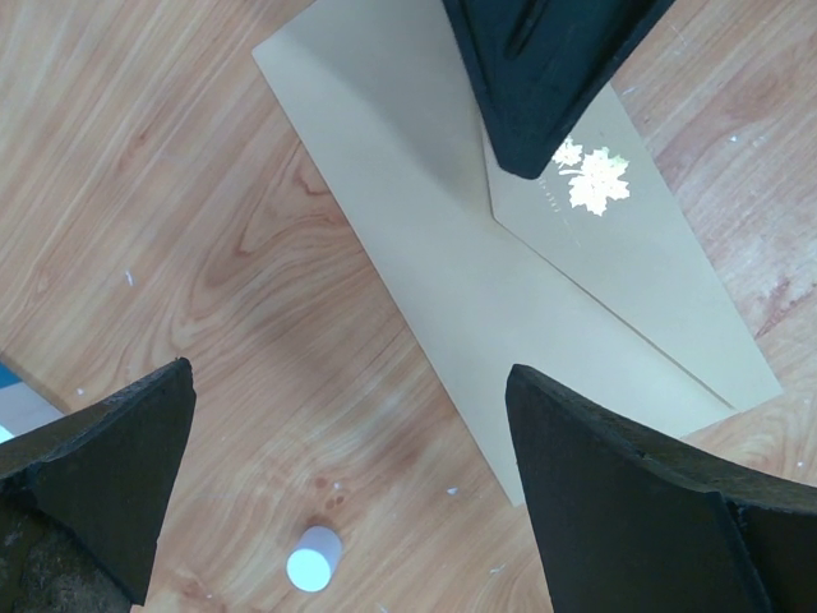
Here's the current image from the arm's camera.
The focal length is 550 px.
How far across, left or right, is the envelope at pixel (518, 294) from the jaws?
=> Right: 6.6 cm
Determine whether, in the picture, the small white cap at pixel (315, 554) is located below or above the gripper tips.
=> Below
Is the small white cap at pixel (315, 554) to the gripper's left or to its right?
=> Left
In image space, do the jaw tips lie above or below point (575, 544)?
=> Above
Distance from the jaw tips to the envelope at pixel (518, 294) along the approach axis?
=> 6.3 cm
